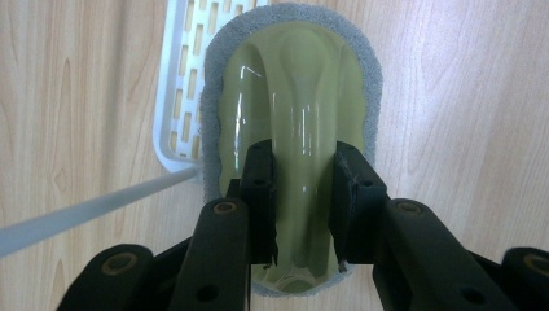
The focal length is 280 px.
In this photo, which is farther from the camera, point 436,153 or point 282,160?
point 436,153

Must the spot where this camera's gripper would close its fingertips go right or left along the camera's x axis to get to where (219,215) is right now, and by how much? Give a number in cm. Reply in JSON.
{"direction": "left", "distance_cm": 2.3}

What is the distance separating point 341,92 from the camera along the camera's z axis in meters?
0.112

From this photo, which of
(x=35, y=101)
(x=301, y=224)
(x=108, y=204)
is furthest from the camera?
(x=35, y=101)

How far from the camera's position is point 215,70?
12.3cm

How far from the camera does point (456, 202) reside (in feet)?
0.669

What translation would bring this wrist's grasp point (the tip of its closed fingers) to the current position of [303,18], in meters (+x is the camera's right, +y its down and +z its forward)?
(0.002, -0.064, 0.002)

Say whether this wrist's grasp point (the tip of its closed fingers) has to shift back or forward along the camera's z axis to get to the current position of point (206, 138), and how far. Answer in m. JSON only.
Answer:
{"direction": "forward", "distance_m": 0.020}

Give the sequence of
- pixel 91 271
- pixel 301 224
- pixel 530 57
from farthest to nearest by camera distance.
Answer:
pixel 530 57 > pixel 301 224 > pixel 91 271

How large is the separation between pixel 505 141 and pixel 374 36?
11.7cm

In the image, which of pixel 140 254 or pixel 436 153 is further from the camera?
pixel 436 153

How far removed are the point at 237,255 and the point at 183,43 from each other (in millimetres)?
190

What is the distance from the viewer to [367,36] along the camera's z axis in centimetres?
19.9

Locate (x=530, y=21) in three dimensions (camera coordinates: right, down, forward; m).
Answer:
(0.169, -0.089, 0.185)

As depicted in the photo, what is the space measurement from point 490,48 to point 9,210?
41.0 centimetres

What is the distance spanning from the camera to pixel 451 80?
19.5cm

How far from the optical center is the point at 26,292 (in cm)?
26.3

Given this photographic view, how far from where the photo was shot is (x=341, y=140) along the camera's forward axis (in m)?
0.117

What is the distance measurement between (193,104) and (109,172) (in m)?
0.100

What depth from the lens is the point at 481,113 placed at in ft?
0.640

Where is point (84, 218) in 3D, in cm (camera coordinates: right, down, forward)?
(-6.8, 2.2, 10.0)

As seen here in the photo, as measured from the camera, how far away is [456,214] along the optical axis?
0.205 m

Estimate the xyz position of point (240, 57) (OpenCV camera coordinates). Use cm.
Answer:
(-1.3, -3.8, 10.9)

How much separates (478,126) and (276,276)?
0.184 m

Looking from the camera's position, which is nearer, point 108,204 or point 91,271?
point 91,271

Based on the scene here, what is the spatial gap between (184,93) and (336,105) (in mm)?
145

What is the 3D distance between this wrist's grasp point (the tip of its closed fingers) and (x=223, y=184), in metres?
0.038
